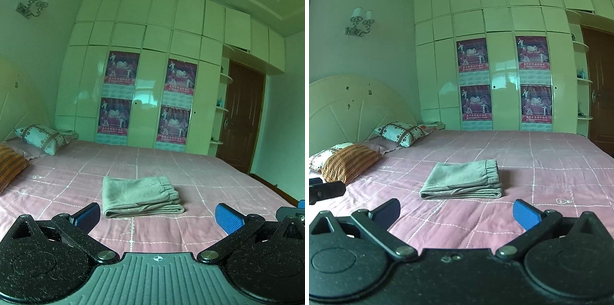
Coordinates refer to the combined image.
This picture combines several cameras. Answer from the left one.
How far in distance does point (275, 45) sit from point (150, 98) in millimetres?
2247

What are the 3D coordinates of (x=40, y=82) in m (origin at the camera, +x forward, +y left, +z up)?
(1.419, 1.132, 0.726)

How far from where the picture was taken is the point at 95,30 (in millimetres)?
1777

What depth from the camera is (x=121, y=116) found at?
2.10 meters

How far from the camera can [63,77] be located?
1891 millimetres

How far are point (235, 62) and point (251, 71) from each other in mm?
359

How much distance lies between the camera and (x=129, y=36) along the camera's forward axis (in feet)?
6.05

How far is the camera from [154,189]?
2.340ft

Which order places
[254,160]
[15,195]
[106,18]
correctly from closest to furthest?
[15,195] < [106,18] < [254,160]

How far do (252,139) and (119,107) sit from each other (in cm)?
230.1

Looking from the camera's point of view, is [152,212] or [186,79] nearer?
[152,212]

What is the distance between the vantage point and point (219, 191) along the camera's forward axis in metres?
0.86

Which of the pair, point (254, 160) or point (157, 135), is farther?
point (254, 160)

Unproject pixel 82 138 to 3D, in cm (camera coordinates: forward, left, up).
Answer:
(210.5, 88.3, 17.7)

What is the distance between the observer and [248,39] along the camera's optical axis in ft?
6.15

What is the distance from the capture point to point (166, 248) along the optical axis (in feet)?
1.41

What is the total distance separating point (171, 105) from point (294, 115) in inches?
72.58
